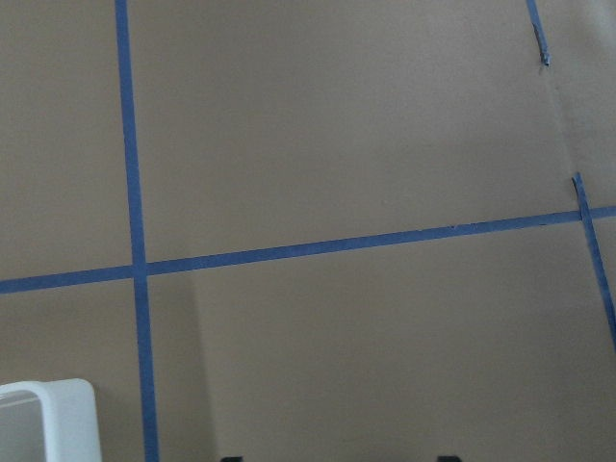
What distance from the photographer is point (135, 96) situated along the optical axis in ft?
1.222

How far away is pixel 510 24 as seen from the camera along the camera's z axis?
0.447 meters

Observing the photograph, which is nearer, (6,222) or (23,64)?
(6,222)

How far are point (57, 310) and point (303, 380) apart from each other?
192mm

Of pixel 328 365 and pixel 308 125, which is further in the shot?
pixel 308 125

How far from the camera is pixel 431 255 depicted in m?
0.386

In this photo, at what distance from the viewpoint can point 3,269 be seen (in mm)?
331

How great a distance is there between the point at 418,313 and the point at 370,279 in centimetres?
4.9

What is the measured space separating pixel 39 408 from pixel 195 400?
4.24 inches

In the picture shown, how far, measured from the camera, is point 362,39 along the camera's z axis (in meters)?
0.417

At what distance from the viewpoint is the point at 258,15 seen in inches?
15.94

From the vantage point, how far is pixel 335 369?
35.5 cm

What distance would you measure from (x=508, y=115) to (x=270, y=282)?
10.87 inches

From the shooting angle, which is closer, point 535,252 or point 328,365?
point 328,365

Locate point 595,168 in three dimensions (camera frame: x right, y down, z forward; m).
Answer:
(0.276, -0.062, 0.429)

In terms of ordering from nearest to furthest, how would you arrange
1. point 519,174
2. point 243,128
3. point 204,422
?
1. point 204,422
2. point 243,128
3. point 519,174

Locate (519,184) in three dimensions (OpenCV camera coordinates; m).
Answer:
(0.194, -0.046, 0.413)

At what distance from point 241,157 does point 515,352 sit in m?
0.286

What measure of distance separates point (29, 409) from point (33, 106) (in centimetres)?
23.2

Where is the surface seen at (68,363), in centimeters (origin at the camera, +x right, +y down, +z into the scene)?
(-17.5, 9.5, 32.6)

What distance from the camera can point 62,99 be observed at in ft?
1.189

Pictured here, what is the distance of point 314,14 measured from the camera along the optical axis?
0.414m

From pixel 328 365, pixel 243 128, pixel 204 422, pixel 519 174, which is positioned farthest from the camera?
pixel 519 174
